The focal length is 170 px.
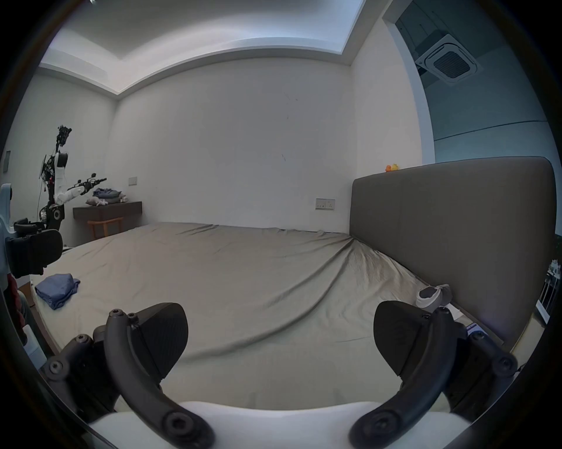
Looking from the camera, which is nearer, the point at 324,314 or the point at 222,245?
the point at 324,314

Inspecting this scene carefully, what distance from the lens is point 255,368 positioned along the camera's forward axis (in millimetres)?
233

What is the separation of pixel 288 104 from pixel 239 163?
723mm

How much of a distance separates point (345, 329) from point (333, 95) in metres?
1.817

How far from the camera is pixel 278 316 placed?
0.392m

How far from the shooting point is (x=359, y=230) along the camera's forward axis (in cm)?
122.2

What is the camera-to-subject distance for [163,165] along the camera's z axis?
4.568ft

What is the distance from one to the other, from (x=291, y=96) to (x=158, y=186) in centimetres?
163.1

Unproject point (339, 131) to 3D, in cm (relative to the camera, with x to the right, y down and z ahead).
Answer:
(53.6, -86.7, 132.1)

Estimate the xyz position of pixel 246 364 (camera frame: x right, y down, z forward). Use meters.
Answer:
(-0.066, 0.268, 0.239)

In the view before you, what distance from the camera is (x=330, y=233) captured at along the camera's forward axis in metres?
1.435

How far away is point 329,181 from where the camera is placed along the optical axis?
1408mm

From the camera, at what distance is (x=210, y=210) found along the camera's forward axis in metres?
1.475

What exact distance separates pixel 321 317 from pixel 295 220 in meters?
1.127

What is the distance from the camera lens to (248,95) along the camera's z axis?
1.267m

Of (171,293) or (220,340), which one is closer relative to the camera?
(220,340)

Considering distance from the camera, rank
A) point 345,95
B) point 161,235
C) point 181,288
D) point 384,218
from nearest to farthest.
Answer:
1. point 181,288
2. point 384,218
3. point 161,235
4. point 345,95

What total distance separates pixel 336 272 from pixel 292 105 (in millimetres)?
1454

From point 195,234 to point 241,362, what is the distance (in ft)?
3.504

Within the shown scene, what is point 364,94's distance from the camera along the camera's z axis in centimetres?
103.8

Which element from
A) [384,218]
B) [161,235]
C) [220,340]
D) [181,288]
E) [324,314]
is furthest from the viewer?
[161,235]

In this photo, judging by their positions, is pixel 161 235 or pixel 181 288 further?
pixel 161 235

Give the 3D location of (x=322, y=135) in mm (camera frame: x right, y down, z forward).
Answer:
(371, -805, 1336)
